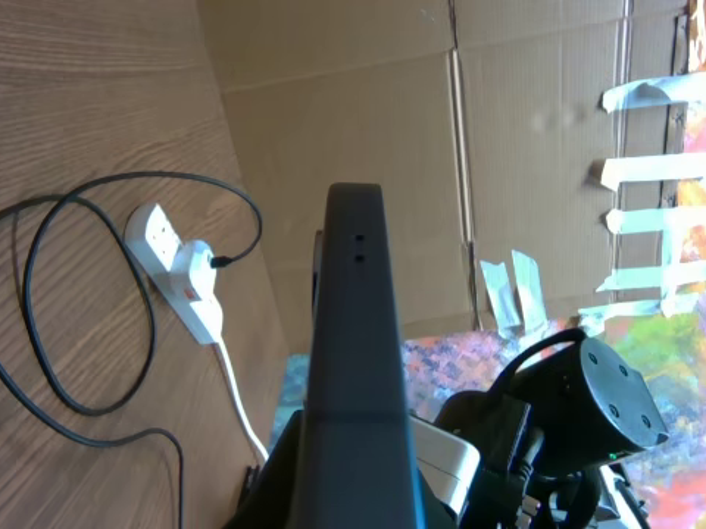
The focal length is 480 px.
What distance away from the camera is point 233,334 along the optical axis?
0.756 m

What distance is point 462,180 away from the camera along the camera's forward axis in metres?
0.968

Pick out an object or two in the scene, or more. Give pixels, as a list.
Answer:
- black cable [37, 331]

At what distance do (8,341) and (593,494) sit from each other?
1.261 ft

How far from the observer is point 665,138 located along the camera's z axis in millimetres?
934

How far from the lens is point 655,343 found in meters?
1.127

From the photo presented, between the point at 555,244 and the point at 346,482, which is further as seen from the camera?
the point at 555,244

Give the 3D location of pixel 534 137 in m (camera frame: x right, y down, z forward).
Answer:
(0.353, -0.248, 0.933)

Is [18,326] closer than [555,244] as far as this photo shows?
Yes

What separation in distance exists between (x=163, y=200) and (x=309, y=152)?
0.412 metres

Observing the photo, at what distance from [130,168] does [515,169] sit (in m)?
0.723

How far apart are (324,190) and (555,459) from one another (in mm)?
796

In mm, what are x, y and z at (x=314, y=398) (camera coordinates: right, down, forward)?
(-6, 20, 72)

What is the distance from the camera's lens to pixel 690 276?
1057 millimetres

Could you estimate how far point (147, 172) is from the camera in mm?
538

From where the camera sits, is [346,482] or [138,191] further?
[138,191]

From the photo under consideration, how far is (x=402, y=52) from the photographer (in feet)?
2.867

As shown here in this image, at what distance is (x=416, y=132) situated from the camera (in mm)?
930
